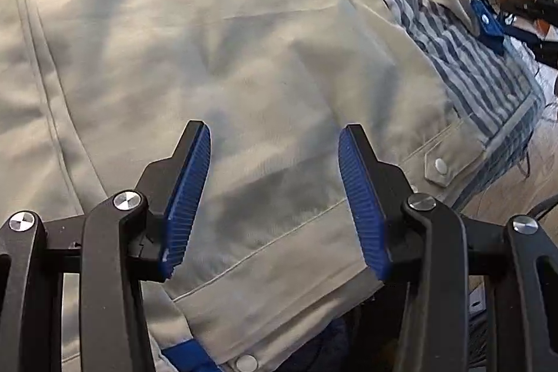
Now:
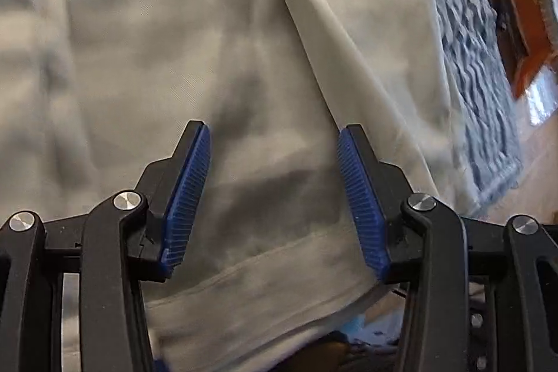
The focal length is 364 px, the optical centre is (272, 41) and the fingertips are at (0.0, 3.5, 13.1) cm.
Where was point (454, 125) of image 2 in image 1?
[434, 90]
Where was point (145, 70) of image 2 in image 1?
[132, 133]
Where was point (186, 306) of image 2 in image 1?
[209, 294]
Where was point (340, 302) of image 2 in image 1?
[347, 274]
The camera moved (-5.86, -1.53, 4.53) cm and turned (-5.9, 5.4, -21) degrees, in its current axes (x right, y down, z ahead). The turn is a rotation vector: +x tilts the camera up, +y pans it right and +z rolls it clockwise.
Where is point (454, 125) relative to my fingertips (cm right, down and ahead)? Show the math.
Match in image 1: (434, 90)
Lens distortion: too large to triangulate
Estimated depth ≈ 28.5 cm
Right of the camera ≈ 16.0 cm
Down from the camera ≈ 7.4 cm
Offset = (right, down, depth) − fingertips = (16.0, 7.4, 28.5) − (0.0, 3.5, 13.1) = (16.0, 3.9, 15.4) cm
Between the fingers? no
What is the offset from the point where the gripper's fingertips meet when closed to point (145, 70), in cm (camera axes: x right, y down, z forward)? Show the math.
Match in image 1: (132, 133)
Lens distortion: too large to triangulate
Estimated depth ≈ 15.3 cm
Right of the camera ≈ -5.6 cm
Down from the camera ≈ 1.3 cm
Offset = (right, down, depth) − fingertips = (-5.6, 1.3, 15.3) − (0.0, 3.5, 13.1) = (-5.6, -2.2, 2.2) cm
Between the fingers? no
